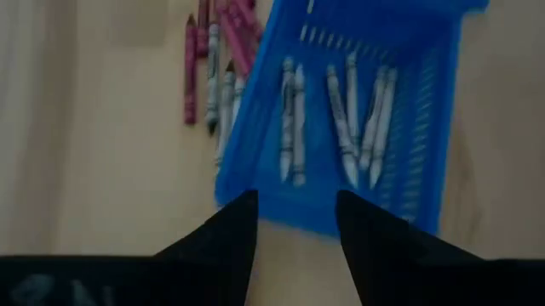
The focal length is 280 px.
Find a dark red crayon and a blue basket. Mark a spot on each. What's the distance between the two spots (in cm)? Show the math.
Dark red crayon: pixel (190, 93), depth ≈ 20.1 cm
Blue basket: pixel (404, 32), depth ≈ 19.1 cm
Gap across the image ≈ 15.7 cm
Depth gap = 20.1 - 19.1 = 1.0 cm
Total distance = √(gap across the image² + depth gap²) = √(15.7² + 1.0²) = 15.7 cm
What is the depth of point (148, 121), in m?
0.20
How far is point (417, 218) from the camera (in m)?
0.15
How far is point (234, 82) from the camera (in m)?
0.21
